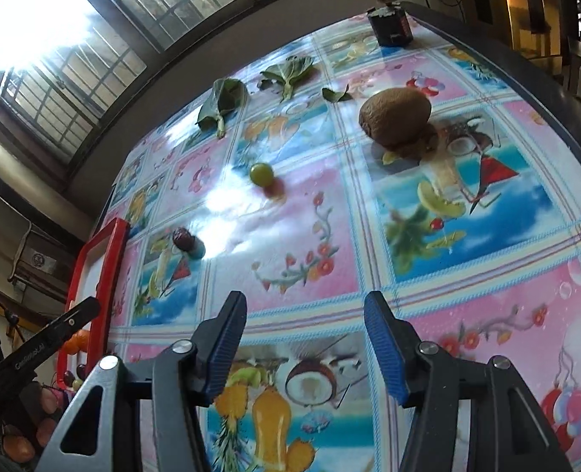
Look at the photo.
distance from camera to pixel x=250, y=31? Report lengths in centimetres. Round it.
About 92 cm

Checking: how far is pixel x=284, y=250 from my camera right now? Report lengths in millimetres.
About 199 mm

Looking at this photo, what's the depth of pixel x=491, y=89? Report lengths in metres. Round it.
About 0.17 m

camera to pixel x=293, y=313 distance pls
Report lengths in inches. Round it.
About 7 in

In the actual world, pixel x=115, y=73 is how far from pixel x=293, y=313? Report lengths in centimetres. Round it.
About 186 cm

